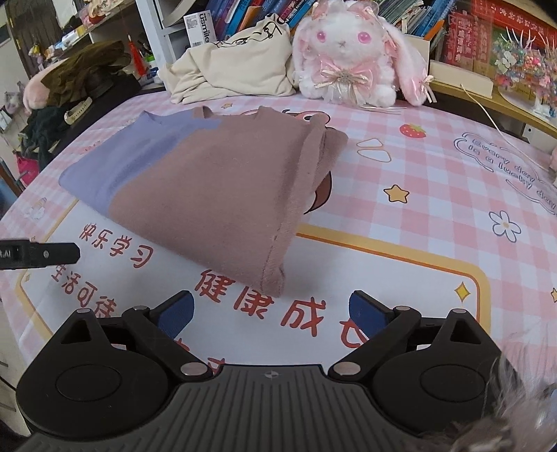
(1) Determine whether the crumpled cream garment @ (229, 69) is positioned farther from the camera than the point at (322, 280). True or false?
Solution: true
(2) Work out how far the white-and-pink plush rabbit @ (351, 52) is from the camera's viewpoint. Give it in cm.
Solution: roughly 28.2cm
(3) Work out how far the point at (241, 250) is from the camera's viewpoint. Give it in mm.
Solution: roughly 183mm
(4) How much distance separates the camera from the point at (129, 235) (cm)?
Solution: roughly 24.8cm
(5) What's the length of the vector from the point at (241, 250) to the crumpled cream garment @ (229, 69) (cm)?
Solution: roughly 41.9cm
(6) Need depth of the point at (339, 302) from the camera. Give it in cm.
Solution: roughly 17.1cm
